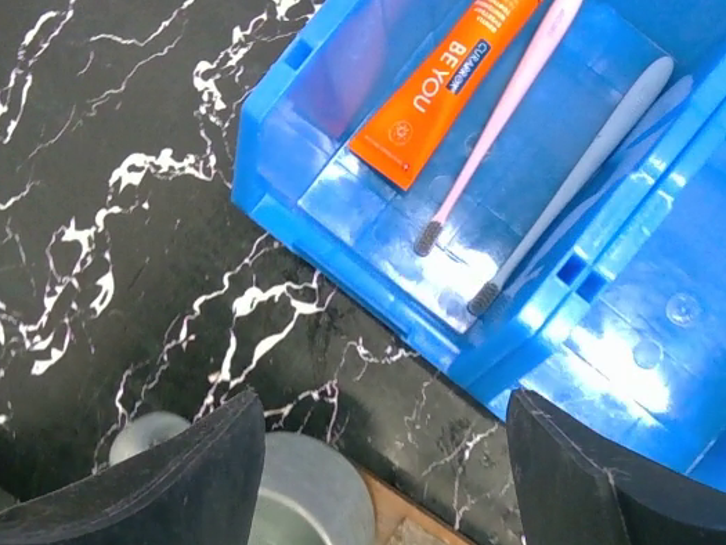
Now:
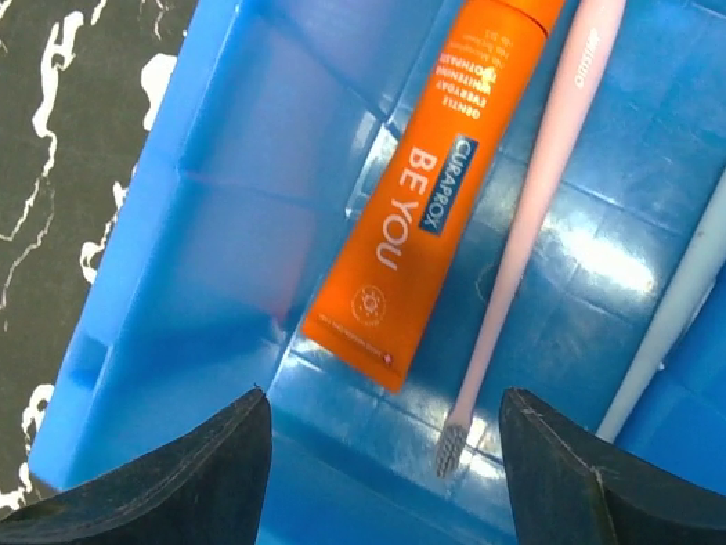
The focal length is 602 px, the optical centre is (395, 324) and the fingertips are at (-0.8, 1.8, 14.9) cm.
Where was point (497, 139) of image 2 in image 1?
[500, 50]
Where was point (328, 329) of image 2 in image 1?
[368, 145]
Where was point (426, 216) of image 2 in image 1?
[451, 81]
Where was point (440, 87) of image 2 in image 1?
[476, 10]
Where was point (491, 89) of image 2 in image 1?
[505, 19]
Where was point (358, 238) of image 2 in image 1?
[405, 90]
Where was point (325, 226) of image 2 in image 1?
[378, 84]
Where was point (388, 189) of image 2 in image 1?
[432, 62]
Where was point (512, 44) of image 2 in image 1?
out of view
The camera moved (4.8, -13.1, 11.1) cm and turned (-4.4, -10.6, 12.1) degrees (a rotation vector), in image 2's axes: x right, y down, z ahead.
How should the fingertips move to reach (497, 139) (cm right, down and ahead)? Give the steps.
In image 1: (500, 50)
Lens distortion: small
With the camera's turn undone = (500, 50) rotated by (4.4, 10.6, -12.1) degrees = (554, -51)
Parallax in y = -51 − 139 = -190 px
Pixels from centre = -51 − 324 = -375 px
Depth = (focal length × move down − pixels from centre × move ahead) / parallax = (602 × (-13.1) − (-375) × 11.1) / (-190) = (-7886.2 − (-4162.5)) / (-190) = -3723.7 / (-190) = 19.6 cm
Right of the camera = (x − centre x) × depth / focal length = (497 − 395) × 19.6 / 602 = 3.3 cm
Down from the camera = (y − centre y) × depth / focal length = (139 − 324) × 19.6 / 602 = -6.0 cm
Offset = (right, down, depth) − fingertips = (3.3, -6.0, 19.6) − (-0.8, 1.8, 14.9) = (4.1, -7.8, 4.7) cm
If I closed now, would that point be between the fingertips? no
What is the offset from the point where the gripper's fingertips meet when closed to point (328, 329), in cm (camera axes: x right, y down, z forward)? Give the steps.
In image 1: (368, 145)
Lens distortion: small
With the camera's turn undone = (368, 145) rotated by (4.4, 10.6, -12.1) degrees = (437, 91)
Parallax in y = 91 − 329 = -238 px
Pixels from centre = 91 − 324 = -233 px
Depth = (focal length × move down − pixels from centre × move ahead) / parallax = (602 × (-13.1) − (-233) × 11.1) / (-238) = (-7886.2 − (-2586.3)) / (-238) = -5299.9 / (-238) = 22.3 cm
Right of the camera = (x − centre x) × depth / focal length = (328 − 395) × 22.3 / 602 = -2.5 cm
Down from the camera = (y − centre y) × depth / focal length = (329 − 324) × 22.3 / 602 = 0.2 cm
Offset = (right, down, depth) − fingertips = (-2.5, 0.2, 22.3) − (-0.8, 1.8, 14.9) = (-1.7, -1.6, 7.4) cm
If I closed now, would that point be between the fingertips? no
